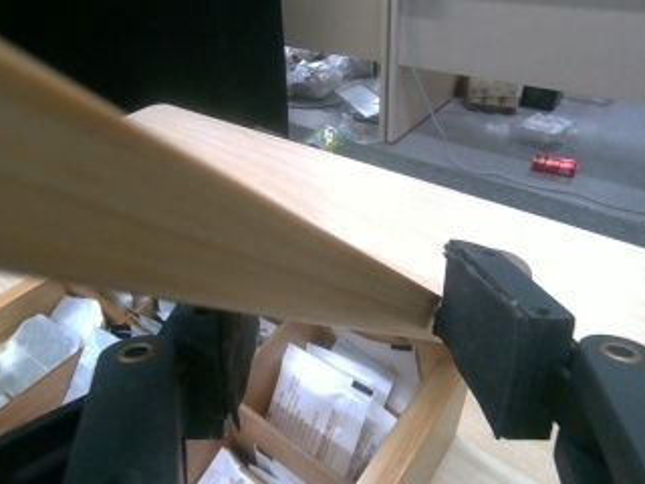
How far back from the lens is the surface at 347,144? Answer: Approx. 1.796m.
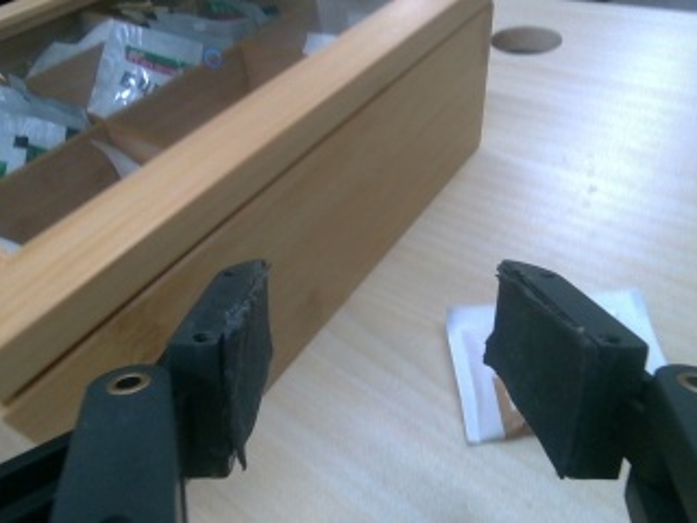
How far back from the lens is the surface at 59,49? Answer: Approx. 0.242m.
